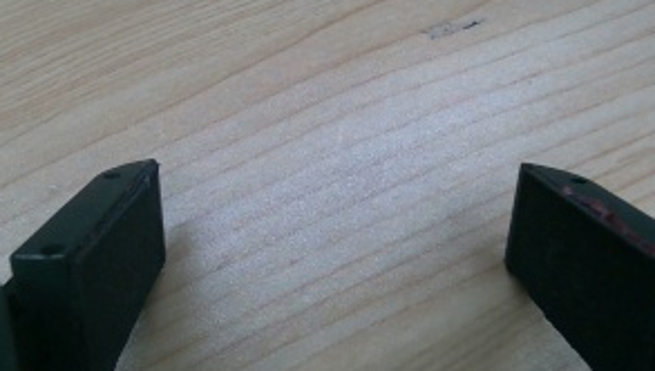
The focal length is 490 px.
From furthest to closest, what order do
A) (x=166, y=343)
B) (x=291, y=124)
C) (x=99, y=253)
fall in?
(x=291, y=124) → (x=166, y=343) → (x=99, y=253)

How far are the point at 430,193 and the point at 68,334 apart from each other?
0.08 m

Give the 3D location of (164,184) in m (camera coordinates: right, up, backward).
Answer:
(-0.039, 0.000, -0.113)

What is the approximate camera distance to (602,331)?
7.2 centimetres

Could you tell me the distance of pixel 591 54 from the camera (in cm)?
14.0

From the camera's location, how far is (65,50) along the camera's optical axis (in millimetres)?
127

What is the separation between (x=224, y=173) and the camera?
115 mm

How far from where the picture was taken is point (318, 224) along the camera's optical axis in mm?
112

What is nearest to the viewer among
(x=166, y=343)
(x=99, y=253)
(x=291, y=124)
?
(x=99, y=253)

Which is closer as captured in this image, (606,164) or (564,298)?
(564,298)

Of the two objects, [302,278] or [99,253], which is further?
[302,278]

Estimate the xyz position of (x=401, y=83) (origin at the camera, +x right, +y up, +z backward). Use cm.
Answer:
(1.9, 2.7, -13.1)

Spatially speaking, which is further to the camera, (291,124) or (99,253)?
(291,124)

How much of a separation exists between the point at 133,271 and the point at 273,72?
0.231 feet

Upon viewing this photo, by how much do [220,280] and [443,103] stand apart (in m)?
0.07

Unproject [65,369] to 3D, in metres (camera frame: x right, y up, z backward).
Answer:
(-0.035, -0.024, -0.062)

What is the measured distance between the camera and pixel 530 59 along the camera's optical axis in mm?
138

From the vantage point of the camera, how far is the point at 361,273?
0.356 feet

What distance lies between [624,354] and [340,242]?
0.188 ft

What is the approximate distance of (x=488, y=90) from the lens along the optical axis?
5.20 inches

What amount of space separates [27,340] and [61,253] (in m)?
0.01

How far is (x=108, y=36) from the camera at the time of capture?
130mm

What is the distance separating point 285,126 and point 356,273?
0.04 metres
